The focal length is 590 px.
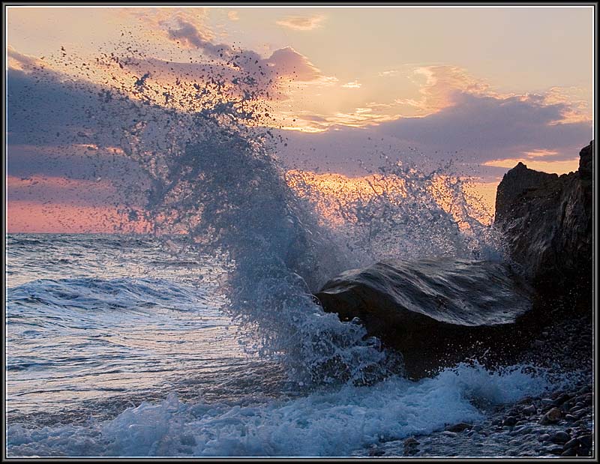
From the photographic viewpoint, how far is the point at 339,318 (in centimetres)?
494

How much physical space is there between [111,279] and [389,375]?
1008 centimetres

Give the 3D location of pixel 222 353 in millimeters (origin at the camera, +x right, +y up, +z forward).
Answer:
(-893, -1398, 6730)

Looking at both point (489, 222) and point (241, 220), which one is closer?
point (241, 220)

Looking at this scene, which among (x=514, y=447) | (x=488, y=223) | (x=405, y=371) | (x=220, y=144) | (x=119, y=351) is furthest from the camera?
(x=488, y=223)

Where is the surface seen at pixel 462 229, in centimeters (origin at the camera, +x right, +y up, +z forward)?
(223, 3, 804)

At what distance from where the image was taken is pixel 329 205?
278 inches

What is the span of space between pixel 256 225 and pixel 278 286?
74 centimetres

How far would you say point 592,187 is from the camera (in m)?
5.77

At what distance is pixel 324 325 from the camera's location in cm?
485

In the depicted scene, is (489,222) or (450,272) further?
(489,222)

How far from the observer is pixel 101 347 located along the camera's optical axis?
23.7 feet

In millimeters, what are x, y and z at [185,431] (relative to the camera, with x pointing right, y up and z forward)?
(-740, -1291, 3785)

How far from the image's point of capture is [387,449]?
11.8ft

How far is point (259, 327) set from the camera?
17.4 feet

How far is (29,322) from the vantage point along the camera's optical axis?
8.91 meters

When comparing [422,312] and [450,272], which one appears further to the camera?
[450,272]

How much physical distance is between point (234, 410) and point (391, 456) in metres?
1.24

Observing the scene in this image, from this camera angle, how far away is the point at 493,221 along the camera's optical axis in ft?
29.5

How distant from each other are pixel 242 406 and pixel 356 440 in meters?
1.05

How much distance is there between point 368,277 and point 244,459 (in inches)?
80.1

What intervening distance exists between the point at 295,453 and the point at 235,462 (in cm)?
39

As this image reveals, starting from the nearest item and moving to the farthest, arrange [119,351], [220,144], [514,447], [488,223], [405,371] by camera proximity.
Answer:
[514,447], [405,371], [220,144], [119,351], [488,223]
